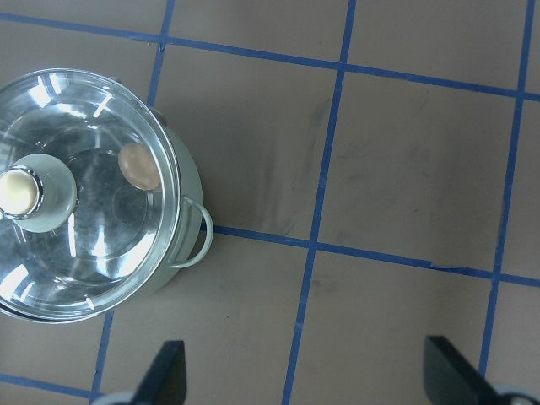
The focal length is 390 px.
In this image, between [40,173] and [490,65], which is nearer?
[40,173]

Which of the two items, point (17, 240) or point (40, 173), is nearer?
point (40, 173)

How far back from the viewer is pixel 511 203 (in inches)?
19.77

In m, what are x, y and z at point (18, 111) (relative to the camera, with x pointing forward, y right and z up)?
(0.398, -0.263, 0.091)

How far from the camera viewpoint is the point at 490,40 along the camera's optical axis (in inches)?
20.20

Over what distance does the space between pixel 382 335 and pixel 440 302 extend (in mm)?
86

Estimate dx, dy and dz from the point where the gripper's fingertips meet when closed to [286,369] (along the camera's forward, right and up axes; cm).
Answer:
(33.8, 0.4, -15.7)

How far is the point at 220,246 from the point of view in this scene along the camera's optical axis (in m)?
0.507

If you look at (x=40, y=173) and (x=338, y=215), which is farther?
(x=338, y=215)

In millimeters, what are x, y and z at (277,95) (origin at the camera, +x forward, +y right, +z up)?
(515, 3, 138)

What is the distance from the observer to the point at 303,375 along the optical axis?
1.631 ft

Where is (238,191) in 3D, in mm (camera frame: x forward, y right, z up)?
(511, -48, 10)

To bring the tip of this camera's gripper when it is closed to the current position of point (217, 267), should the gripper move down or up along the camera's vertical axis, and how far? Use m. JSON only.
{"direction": "down", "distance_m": 0.027}

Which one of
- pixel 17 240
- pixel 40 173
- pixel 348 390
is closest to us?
pixel 40 173

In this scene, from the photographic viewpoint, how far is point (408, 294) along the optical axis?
49.9cm

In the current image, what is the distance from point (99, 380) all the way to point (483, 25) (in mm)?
687

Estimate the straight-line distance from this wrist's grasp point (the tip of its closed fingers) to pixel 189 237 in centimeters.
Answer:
28.0

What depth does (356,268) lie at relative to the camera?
0.502m

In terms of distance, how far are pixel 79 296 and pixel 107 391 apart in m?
0.185

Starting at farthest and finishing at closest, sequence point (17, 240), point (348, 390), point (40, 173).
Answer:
point (348, 390) > point (17, 240) > point (40, 173)

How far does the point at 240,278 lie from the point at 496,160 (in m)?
0.366

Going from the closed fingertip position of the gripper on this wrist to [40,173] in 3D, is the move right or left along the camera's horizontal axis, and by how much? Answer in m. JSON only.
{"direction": "left", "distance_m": 0.209}

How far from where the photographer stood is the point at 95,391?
50.2 centimetres

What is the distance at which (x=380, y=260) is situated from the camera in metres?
0.502

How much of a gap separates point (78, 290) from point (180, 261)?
0.106 m

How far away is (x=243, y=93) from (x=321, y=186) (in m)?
0.160

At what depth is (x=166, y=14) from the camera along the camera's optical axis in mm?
524
